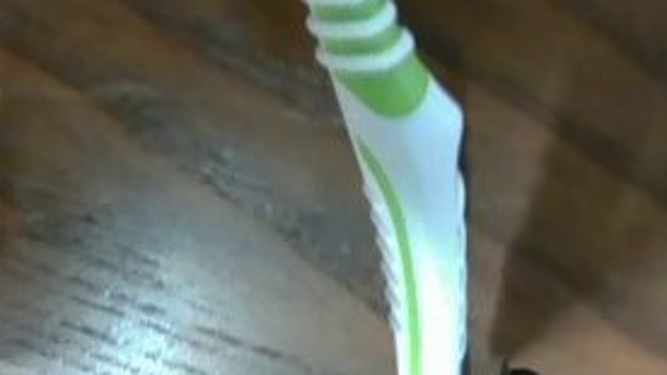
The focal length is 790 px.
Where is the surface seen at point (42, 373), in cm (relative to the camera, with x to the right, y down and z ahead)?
(-4.0, 2.6, 10.5)

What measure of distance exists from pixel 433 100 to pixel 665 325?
0.151 feet

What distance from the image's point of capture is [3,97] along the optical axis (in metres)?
0.086

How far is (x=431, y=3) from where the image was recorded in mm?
86

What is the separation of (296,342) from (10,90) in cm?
4.9

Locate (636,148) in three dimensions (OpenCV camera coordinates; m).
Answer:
(0.034, -0.005, 0.097)

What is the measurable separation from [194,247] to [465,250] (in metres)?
0.033

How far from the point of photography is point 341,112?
0.299 ft

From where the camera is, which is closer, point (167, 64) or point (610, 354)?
point (167, 64)

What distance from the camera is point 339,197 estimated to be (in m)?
0.097

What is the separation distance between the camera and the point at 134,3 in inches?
3.25

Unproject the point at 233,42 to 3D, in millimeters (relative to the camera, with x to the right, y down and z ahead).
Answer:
(-11, -16, 86)

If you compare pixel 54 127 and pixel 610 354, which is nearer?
pixel 54 127

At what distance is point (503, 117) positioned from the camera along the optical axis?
0.307 ft

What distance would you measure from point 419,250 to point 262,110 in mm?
26

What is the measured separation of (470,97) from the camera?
92 millimetres

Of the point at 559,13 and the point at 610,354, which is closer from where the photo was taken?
the point at 559,13

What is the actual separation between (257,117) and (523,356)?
49 mm

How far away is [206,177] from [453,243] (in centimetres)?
3.1

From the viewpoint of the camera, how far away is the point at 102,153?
90 mm

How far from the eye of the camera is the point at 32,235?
0.311ft
